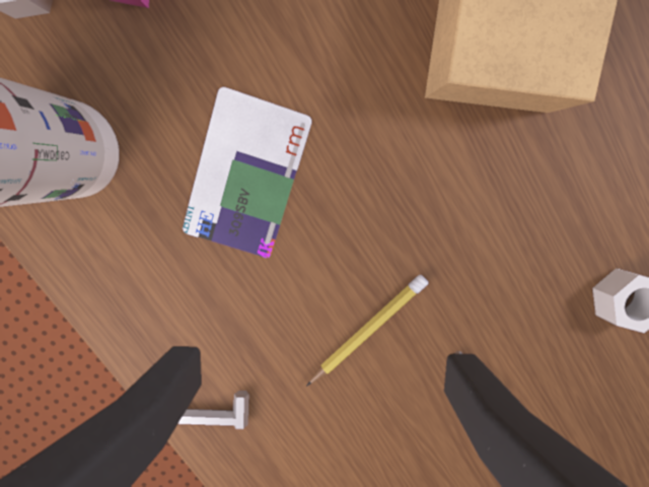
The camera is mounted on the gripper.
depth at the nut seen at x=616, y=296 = 22 centimeters.
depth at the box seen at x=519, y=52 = 18 centimeters.
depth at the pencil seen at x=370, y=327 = 23 centimeters.
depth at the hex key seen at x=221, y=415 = 24 centimeters.
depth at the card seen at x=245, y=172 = 22 centimeters.
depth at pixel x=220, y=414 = 24 centimeters.
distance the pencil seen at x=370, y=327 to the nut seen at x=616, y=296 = 15 centimeters.
